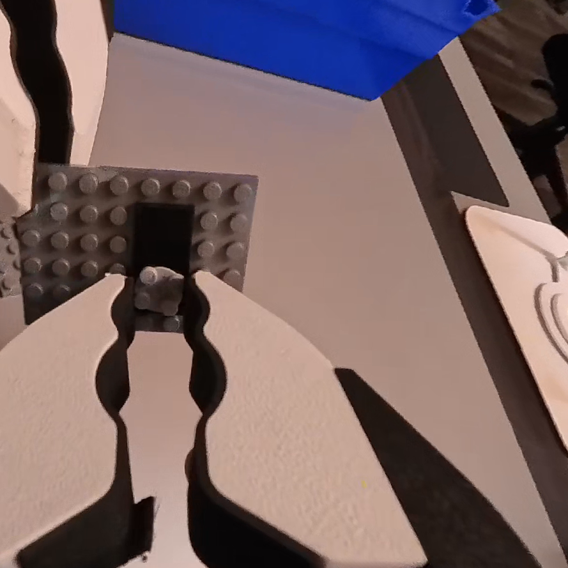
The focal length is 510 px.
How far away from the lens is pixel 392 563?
66mm

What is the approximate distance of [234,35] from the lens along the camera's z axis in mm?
360

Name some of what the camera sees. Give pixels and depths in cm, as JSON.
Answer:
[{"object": "small grey brick", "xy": [154, 289], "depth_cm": 13.6}]

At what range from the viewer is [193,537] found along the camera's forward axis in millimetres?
74

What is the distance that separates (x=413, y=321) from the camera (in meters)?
0.370

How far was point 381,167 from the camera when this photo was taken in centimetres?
44.4

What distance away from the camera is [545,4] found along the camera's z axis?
15.608 ft

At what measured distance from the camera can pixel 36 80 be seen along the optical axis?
0.134 m

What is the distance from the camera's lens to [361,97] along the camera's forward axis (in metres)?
0.476
